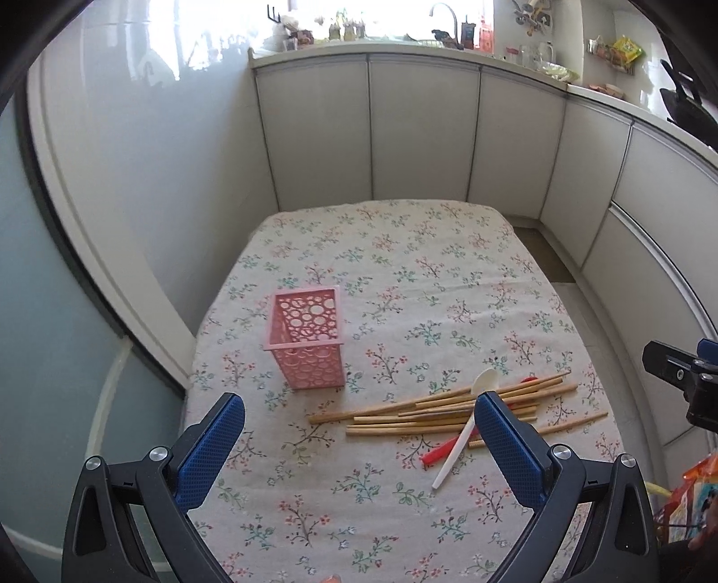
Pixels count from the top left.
Work out how far the surface at (201, 249) is from the camera's viewpoint.
A: 7.1 cm
B: 14.2 cm
C: 28.4 cm
D: 56.8 cm
D: 56.8 cm
Give an estimate of the distance between the surface at (407, 550) and the surface at (239, 497).
A: 19.0 cm
B: 10.0 cm
A: 19.0 cm
Based on this photo, what's the distance between the surface at (323, 105) and the surface at (391, 222)?
A: 61.1 cm
B: 34.1 cm
A: 61.1 cm
How far back from the lens is the surface at (407, 550)?
A: 20.4 cm
B: 42.9 cm
A: 20.4 cm
how far away is the surface at (201, 249) from the surface at (152, 147)
A: 75.0 cm
B: 28.1 cm
C: 17.2 cm
D: 45.9 cm
B: 28.1 cm
Tell me: the surface at (391, 222) or the surface at (396, 277), which is nearer the camera?
A: the surface at (391, 222)
B: the surface at (396, 277)
B: the surface at (396, 277)
